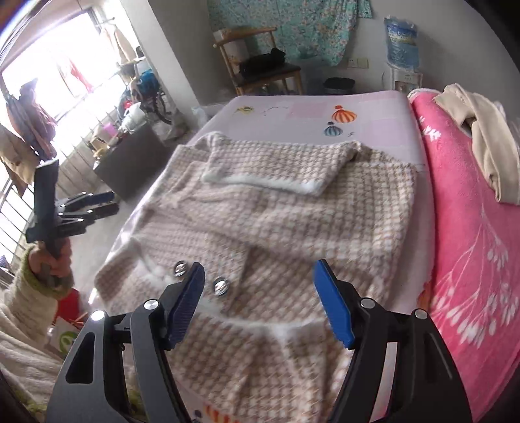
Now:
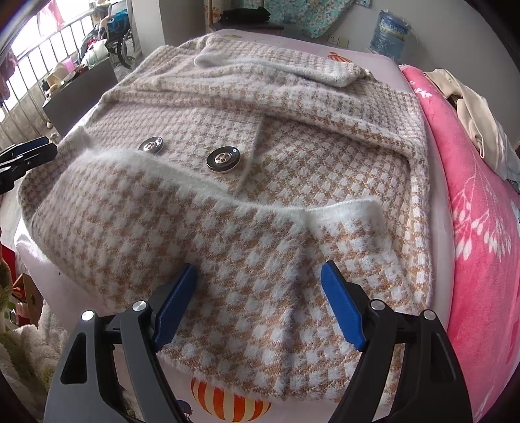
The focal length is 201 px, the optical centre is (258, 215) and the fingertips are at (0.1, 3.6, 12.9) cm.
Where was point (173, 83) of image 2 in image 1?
[187, 211]
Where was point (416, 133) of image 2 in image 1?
[392, 229]
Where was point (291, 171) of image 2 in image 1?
[264, 292]
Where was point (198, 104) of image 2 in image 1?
[208, 230]
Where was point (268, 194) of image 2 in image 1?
[247, 309]
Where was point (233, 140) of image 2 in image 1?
[228, 268]
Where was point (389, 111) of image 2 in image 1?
[371, 202]
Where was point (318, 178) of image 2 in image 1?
[284, 295]
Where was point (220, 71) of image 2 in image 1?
[219, 196]
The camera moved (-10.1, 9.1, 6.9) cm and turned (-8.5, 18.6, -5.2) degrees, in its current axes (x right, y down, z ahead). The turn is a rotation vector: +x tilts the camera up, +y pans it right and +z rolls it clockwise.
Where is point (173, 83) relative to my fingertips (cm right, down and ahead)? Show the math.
In image 1: (187, 211)
Lens distortion: too large to triangulate
Depth by eye ≈ 18.4 cm
Right of the camera ≈ -10.1 cm
Down from the camera ≈ -15.6 cm
From the fingertips = (right, down, depth) - fingertips = (-10.1, -15.6, 18.4) - (0.1, 3.6, 12.9) = (-10.2, -19.2, 5.5) cm
Is that point where the fingertips would close? no
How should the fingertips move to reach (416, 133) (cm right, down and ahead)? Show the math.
In image 1: (392, 229)
Lens distortion: too large to triangulate
Depth by eye ≈ 16.5 cm
Right of the camera ≈ 18.4 cm
Down from the camera ≈ -9.5 cm
From the fingertips = (right, down, depth) - fingertips = (18.4, -9.5, 16.5) - (0.1, 3.6, 12.9) = (18.3, -13.1, 3.6) cm
Is that point where the fingertips would close? no
